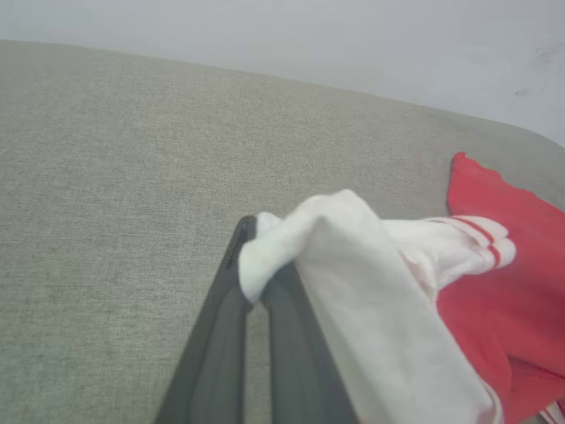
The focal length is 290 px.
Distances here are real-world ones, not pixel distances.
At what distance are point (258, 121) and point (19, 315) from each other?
254mm

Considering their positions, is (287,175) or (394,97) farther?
(394,97)

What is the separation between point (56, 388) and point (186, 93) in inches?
11.49

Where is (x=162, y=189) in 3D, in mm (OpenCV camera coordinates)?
(-91, -18, 216)

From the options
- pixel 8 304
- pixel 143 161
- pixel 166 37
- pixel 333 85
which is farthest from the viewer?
pixel 333 85

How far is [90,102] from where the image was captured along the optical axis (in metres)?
0.267

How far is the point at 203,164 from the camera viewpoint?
0.245 m

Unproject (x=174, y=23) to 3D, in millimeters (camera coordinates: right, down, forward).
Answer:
(-201, -353, 511)

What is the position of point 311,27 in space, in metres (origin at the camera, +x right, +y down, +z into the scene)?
(0.057, -0.365, 0.553)

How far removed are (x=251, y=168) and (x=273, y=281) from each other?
0.192 metres

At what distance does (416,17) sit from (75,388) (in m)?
0.746

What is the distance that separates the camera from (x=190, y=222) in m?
0.203

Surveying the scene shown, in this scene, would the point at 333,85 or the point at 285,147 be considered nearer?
the point at 285,147

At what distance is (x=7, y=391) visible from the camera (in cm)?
12.2

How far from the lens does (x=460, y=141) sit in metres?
0.406

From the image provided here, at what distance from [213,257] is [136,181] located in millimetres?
88

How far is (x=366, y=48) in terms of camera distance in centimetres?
60.0

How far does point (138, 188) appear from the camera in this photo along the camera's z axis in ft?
0.690

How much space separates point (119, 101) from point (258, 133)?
144mm

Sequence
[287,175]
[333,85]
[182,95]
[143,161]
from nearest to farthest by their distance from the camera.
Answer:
[143,161] → [287,175] → [182,95] → [333,85]

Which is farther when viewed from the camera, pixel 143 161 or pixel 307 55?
pixel 307 55

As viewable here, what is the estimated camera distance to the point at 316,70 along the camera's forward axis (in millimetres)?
619

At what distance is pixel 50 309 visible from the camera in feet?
0.480
